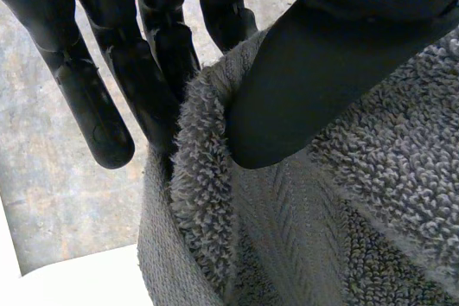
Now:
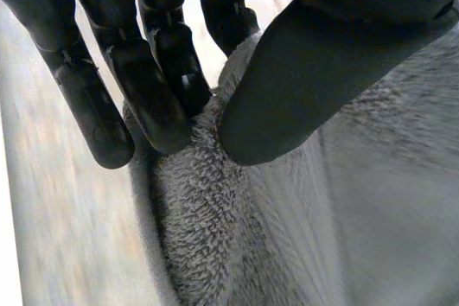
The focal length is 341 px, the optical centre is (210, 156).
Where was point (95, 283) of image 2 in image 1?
[32, 76]
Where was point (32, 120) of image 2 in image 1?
out of view
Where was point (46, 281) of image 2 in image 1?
out of view
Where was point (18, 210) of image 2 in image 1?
out of view
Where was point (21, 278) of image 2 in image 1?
out of view
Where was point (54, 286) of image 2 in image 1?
out of view
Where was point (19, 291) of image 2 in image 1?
out of view
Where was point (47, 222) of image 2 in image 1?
out of view
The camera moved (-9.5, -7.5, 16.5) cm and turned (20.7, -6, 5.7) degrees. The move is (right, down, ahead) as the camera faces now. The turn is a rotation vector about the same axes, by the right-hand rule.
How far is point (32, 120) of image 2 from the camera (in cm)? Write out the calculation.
Same point in image 1: out of view, so can't triangulate
Depth by eye ≈ 59.6 cm
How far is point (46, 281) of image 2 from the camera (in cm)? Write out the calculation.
Same point in image 1: out of view, so can't triangulate
Depth by eye ≈ 52.2 cm
